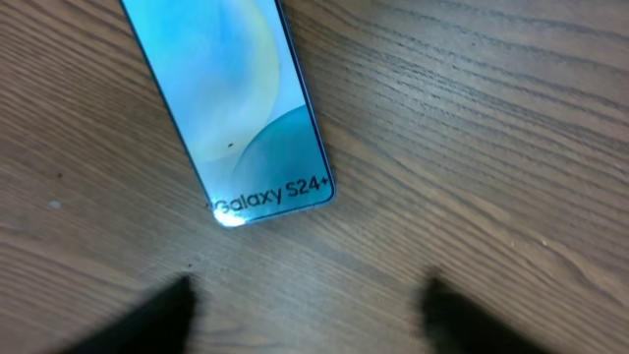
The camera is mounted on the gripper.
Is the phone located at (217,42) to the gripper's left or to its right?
The phone lies to the gripper's left.

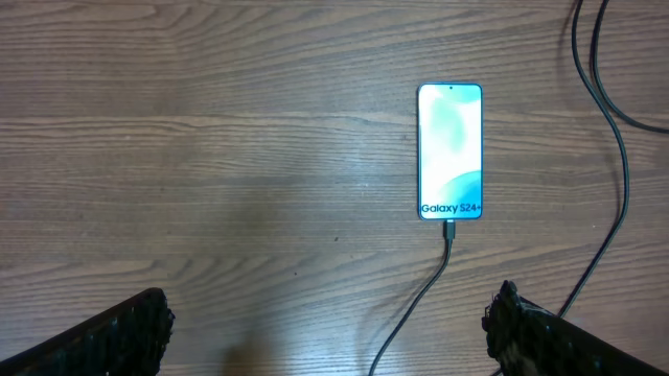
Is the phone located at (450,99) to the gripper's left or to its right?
The phone lies to the gripper's right.

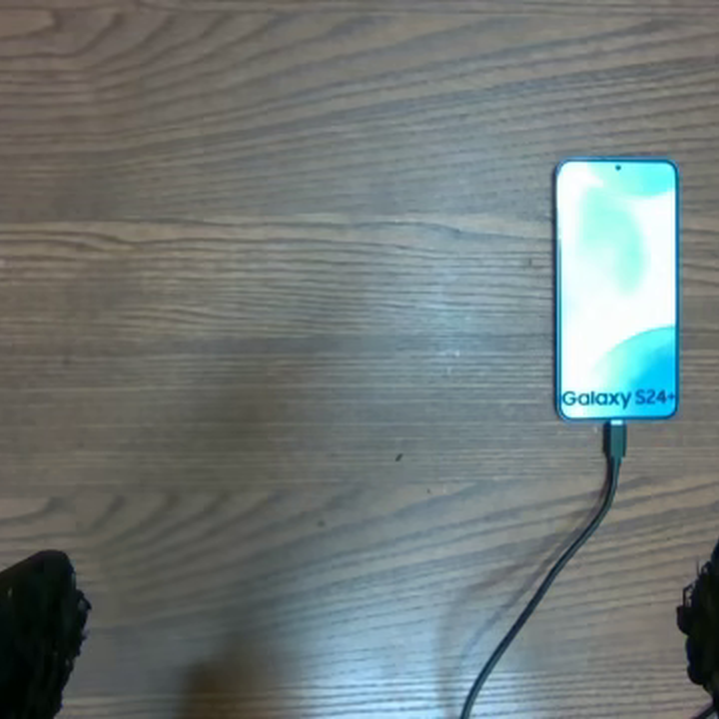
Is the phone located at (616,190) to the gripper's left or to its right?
The phone lies to the gripper's right.

